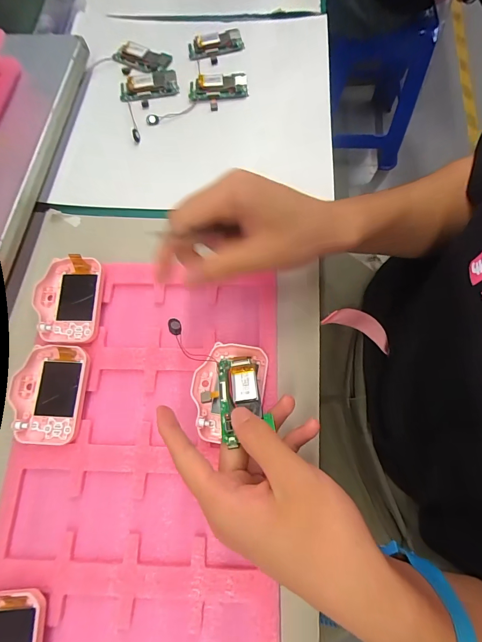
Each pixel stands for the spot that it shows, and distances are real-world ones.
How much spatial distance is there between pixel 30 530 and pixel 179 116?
0.46 meters

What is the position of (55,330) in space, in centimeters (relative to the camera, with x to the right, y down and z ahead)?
(-17.6, 0.9, 30.8)

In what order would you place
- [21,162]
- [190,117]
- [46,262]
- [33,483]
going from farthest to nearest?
[21,162]
[190,117]
[46,262]
[33,483]

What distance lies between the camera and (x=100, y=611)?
0.24 meters

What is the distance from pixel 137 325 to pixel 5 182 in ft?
1.17

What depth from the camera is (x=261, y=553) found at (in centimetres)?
17.9

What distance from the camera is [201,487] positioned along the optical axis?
0.652 ft

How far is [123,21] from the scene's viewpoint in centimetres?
45.7

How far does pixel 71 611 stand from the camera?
24.5 cm

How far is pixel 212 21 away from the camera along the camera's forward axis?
0.44 metres

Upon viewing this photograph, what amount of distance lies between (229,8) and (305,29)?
10.56 inches

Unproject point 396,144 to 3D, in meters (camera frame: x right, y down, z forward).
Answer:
(0.570, -0.647, 1.188)

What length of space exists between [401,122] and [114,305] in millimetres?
1233

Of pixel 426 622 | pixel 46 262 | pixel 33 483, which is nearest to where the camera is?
pixel 426 622

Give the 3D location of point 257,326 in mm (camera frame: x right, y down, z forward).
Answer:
(16, 5, 317)

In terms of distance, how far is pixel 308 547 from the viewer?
17.0cm

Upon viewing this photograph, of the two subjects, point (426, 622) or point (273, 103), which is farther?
point (273, 103)

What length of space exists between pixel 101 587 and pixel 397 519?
327 mm

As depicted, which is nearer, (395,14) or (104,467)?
(104,467)

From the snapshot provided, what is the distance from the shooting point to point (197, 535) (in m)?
0.26

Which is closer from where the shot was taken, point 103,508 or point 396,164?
point 103,508

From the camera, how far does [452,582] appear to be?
23.8cm

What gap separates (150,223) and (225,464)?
0.27m
